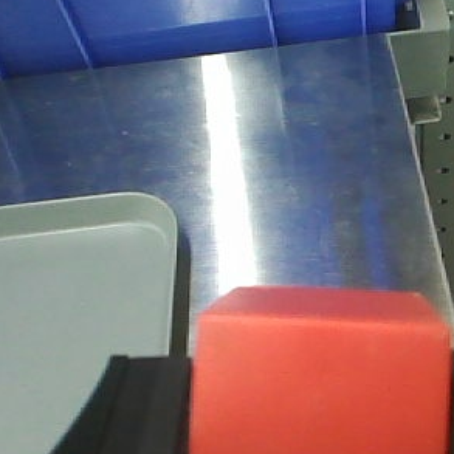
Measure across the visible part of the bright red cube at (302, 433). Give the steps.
Real size ≈ 3.2 cm
Edges: (189, 428), (448, 440)
Apparent size = √((448 - 189)² + (440 - 428)²) = 259 px
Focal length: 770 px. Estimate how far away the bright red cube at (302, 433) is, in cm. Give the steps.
Distance = focal length × real size / apparent size = 770 × 3.2 / 259 = 9.5 cm
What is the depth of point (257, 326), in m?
0.096
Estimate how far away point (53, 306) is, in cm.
39.1
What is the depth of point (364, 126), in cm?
47.0
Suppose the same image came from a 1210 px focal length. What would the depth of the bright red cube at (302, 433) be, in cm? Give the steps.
Distance = focal length × real size / apparent size = 1210 × 3.2 / 259 = 14.9 cm
